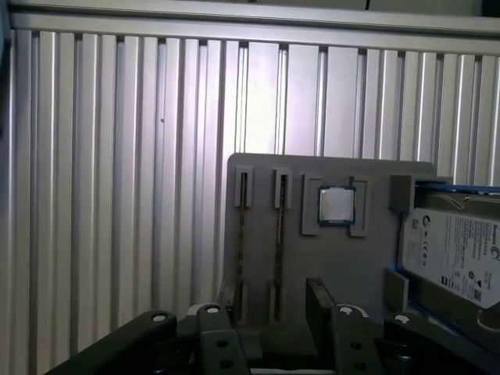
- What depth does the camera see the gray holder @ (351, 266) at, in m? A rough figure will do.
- around 0.30 m
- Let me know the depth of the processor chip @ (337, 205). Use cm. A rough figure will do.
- around 29 cm
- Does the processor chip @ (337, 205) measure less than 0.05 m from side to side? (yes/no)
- yes
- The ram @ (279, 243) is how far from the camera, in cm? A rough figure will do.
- around 30 cm
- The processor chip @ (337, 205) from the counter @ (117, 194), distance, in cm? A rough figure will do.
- around 21 cm
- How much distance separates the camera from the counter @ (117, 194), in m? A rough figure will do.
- around 0.30 m
